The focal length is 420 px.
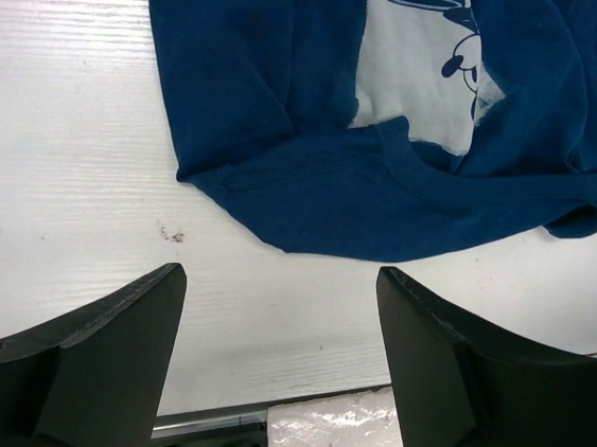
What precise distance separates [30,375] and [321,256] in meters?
0.26

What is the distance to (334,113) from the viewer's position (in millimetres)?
280

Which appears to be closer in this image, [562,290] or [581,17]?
[581,17]

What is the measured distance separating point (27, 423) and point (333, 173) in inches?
9.45

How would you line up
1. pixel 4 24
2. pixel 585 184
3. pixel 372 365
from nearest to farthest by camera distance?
pixel 4 24 < pixel 585 184 < pixel 372 365

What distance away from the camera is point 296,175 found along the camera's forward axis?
0.900 ft

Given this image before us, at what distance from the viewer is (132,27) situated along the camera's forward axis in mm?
254

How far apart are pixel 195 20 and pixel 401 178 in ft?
0.56

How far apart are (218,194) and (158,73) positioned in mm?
86

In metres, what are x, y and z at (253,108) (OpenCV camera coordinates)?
(-0.028, -0.071, 0.257)

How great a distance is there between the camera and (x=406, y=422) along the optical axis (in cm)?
10.9

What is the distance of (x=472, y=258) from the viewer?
1.158 ft

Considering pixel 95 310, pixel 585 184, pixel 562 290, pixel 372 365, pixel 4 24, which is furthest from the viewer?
pixel 562 290

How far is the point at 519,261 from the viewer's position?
0.37m

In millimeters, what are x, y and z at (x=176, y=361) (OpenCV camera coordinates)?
(-90, 102, 302)

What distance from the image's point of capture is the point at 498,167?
31.9 centimetres

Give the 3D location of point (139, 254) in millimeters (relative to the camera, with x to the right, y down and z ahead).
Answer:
(-109, 21, 281)

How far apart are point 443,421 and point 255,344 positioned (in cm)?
24.7

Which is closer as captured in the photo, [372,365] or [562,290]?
[372,365]

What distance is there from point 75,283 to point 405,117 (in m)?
0.25

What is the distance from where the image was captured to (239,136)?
0.26 m

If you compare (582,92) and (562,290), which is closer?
(582,92)

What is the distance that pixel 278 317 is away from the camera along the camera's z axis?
0.32 meters
